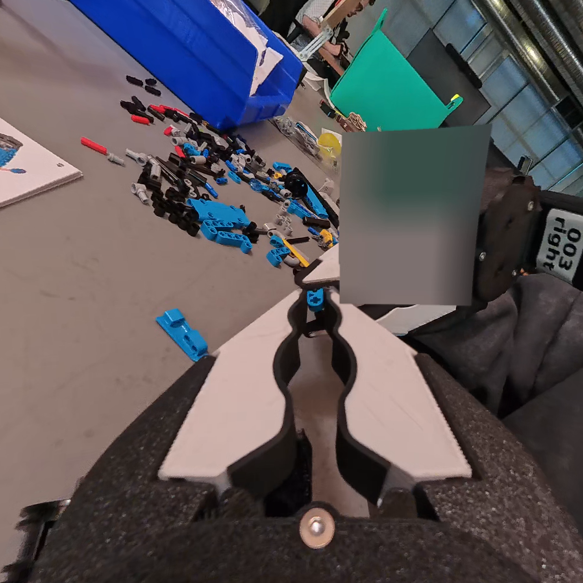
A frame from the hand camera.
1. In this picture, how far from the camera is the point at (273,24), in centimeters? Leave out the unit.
267.6
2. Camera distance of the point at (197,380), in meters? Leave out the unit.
0.086
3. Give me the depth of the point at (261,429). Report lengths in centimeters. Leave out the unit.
7.0
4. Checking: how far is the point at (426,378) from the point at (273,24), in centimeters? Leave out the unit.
329.5
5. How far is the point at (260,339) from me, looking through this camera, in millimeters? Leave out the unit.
101
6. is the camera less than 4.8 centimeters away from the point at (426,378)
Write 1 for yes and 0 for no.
0
